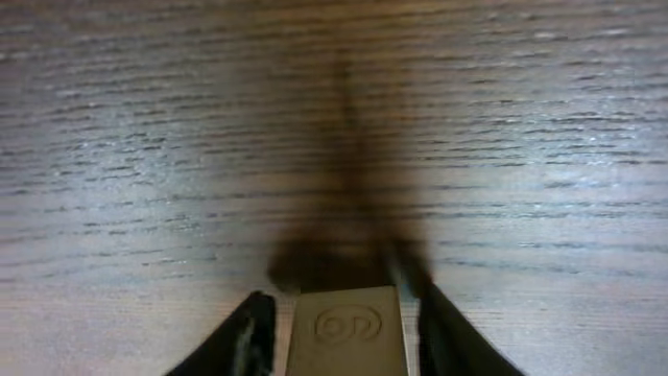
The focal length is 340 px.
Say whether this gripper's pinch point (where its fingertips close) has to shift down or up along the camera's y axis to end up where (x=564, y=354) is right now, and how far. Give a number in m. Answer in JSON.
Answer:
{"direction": "down", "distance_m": 0.024}

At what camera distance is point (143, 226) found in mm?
87

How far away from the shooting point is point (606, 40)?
0.053 m

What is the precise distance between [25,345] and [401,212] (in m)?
0.161

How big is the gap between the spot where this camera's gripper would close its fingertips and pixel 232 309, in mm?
36

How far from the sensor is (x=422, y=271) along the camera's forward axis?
0.092 m

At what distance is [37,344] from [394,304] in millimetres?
145

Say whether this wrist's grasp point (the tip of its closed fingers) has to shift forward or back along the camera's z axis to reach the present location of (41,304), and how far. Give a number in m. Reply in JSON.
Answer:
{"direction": "forward", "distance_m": 0.019}

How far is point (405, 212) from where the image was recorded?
0.079 m

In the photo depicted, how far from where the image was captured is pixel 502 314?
0.339 feet

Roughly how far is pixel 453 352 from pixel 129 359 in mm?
138

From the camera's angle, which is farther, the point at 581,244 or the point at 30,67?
the point at 581,244

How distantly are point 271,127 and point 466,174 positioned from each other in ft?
0.135

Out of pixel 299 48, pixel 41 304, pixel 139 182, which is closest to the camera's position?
pixel 299 48

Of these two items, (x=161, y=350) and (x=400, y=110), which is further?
(x=161, y=350)

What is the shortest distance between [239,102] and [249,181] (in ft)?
0.061

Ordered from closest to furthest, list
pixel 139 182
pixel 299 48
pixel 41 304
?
pixel 299 48 → pixel 139 182 → pixel 41 304

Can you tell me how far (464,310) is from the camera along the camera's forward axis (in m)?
0.103

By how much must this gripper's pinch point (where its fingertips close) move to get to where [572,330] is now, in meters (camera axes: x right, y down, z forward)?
(0.076, 0.011, 0.011)

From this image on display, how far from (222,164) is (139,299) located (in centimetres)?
6.7

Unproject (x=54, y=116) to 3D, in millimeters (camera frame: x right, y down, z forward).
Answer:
(-56, -14, 67)

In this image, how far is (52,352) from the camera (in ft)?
0.453

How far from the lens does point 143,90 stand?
0.063 m

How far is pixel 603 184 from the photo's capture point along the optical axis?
7.1 centimetres

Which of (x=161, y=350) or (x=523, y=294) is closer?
(x=523, y=294)

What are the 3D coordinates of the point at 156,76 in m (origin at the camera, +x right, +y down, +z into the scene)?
(-0.032, -0.020, 0.061)

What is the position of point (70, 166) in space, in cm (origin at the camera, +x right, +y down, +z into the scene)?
(-5.9, -0.5, 7.5)
